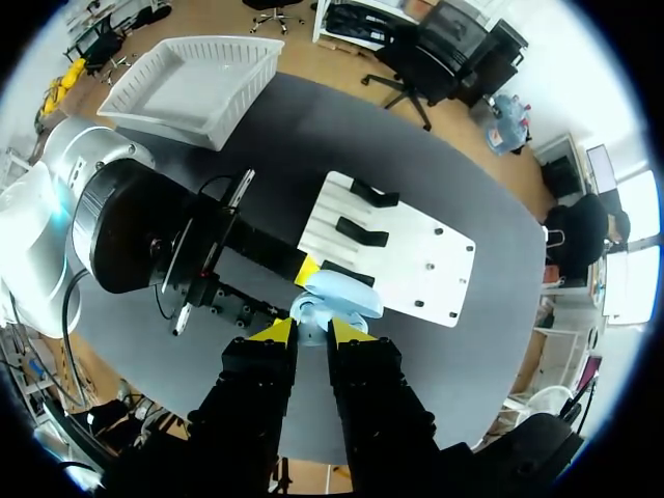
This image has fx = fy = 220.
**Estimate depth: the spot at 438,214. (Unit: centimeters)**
Close to 33.8 cm.

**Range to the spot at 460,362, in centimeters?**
The camera is 30.6 cm from the spot at 460,362.

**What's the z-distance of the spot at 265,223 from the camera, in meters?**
Roughly 0.299 m.

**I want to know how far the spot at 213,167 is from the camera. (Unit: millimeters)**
Approximately 300 mm.

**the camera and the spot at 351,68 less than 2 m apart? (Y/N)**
Y

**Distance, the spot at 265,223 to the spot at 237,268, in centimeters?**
~7.3 cm

